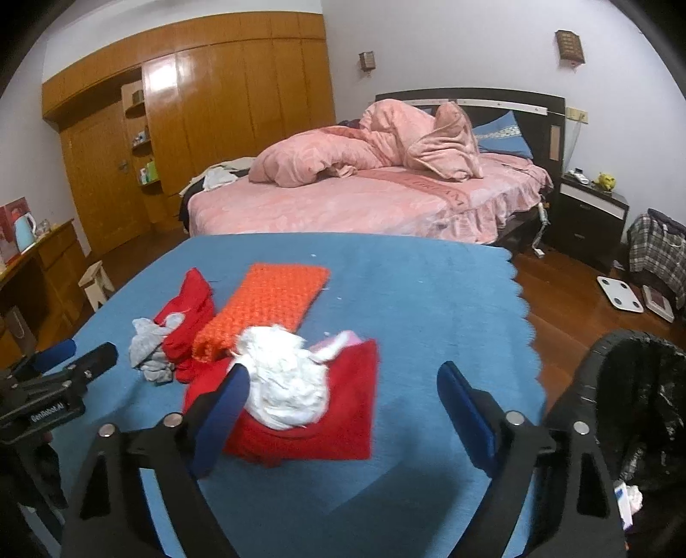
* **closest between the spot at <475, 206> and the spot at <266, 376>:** The spot at <266, 376>
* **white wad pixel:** <283, 386>
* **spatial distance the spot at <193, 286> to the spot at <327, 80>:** 146.4 inches
